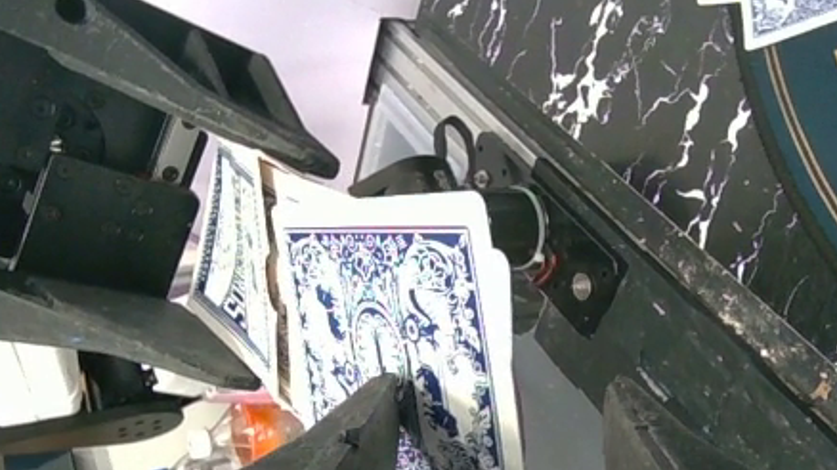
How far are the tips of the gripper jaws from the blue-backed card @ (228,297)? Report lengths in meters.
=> 0.115 m
